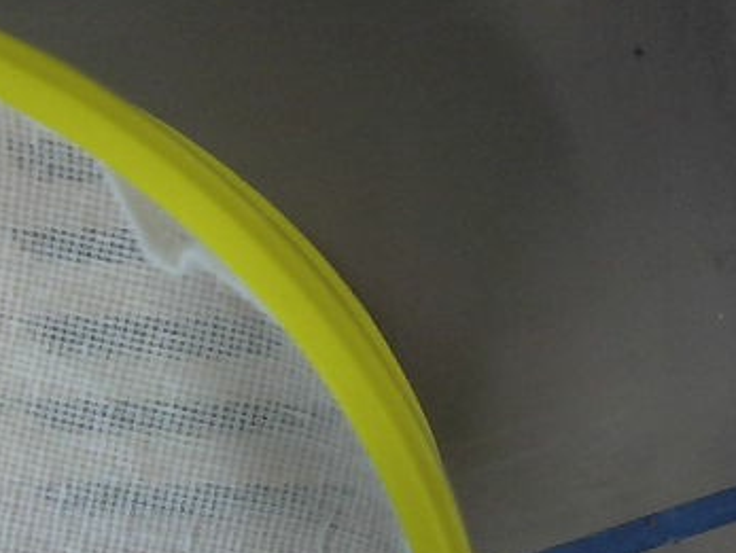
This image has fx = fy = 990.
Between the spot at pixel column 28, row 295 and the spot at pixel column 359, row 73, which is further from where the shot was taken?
spot at pixel column 359, row 73
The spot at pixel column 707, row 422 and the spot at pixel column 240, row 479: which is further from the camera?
spot at pixel column 707, row 422
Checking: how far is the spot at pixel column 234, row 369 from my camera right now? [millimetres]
165
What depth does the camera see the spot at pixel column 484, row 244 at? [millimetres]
260
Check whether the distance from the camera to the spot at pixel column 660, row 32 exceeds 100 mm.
Yep
